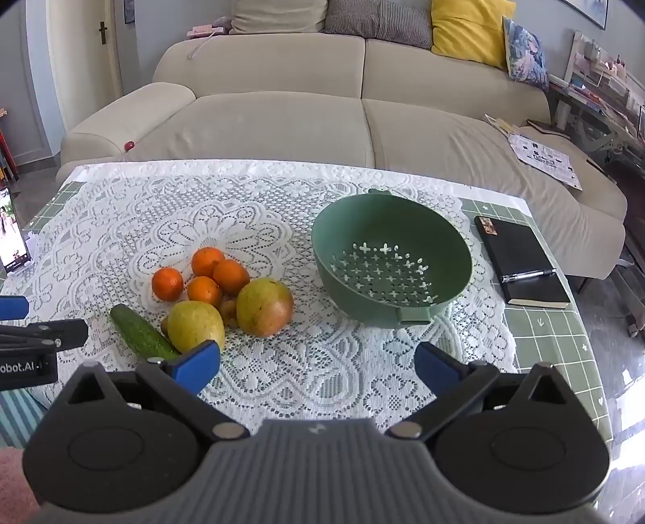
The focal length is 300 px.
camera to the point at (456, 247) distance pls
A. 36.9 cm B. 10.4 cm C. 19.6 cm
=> A. 36.9 cm
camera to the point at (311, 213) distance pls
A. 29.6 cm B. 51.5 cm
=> B. 51.5 cm
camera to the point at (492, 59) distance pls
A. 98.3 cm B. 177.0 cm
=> A. 98.3 cm
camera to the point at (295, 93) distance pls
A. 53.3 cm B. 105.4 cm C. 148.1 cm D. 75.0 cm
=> B. 105.4 cm
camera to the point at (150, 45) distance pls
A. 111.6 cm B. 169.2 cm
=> A. 111.6 cm
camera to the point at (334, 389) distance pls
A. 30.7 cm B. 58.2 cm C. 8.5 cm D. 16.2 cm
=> A. 30.7 cm
